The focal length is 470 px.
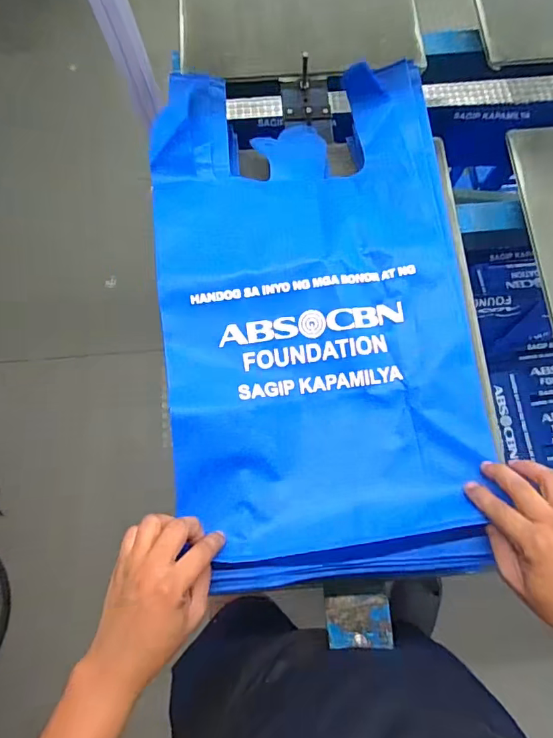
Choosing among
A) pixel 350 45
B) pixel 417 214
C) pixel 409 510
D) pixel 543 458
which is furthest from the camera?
pixel 543 458

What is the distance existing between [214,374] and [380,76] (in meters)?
0.444

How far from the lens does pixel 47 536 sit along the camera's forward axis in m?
1.484

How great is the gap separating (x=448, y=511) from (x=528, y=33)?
2.532ft

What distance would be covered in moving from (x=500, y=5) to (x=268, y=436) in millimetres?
801

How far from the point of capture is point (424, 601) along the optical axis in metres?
1.259

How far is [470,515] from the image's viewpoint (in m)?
0.467

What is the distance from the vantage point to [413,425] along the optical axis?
502mm

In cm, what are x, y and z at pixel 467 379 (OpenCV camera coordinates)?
(20.3, 1.0, 49.6)

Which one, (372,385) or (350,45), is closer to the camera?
(372,385)

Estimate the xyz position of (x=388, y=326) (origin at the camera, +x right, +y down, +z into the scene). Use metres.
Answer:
(0.126, -0.049, 0.523)

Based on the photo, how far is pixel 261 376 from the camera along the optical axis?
20.45 inches

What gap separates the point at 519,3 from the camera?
72.2 cm

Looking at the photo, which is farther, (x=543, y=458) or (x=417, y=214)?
(x=543, y=458)

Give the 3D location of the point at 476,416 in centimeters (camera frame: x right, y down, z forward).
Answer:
(20.8, 4.7, 49.0)

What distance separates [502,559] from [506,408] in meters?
1.050

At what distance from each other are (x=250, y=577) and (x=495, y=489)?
0.252 meters

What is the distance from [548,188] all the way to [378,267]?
335 millimetres

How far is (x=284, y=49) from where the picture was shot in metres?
0.719

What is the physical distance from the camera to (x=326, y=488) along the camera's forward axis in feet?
1.655

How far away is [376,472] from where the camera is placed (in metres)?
0.501

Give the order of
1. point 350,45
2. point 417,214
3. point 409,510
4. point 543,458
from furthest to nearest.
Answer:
point 543,458
point 350,45
point 417,214
point 409,510
